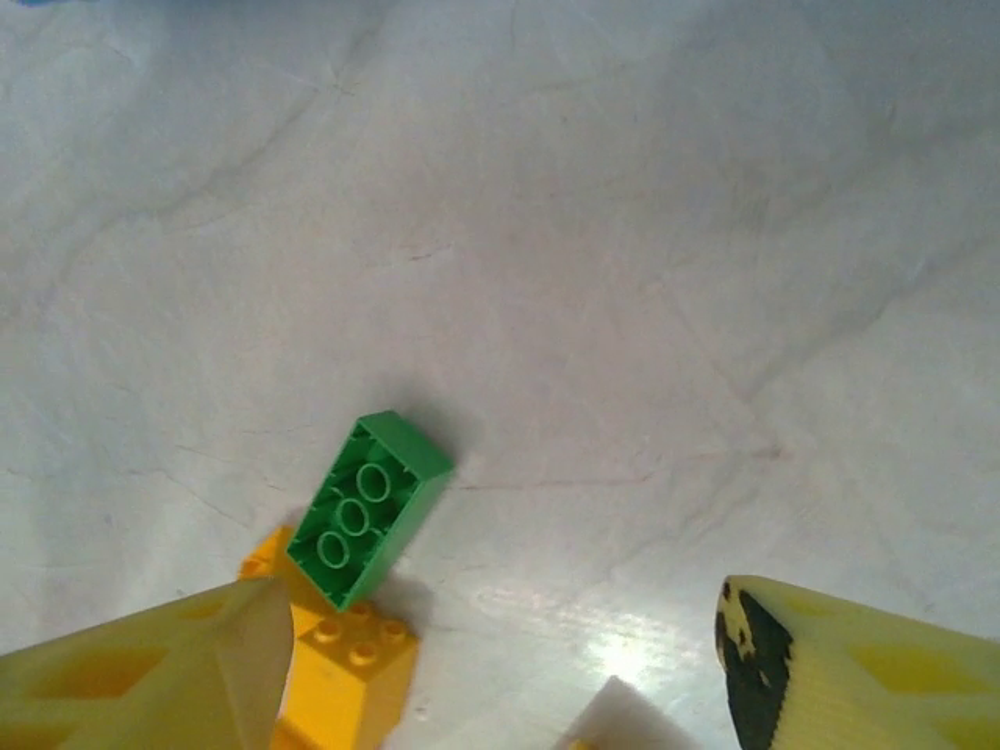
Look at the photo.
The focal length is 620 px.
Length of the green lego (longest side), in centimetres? 6.8 cm
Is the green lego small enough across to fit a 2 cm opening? No
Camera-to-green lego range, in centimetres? 20.3 cm
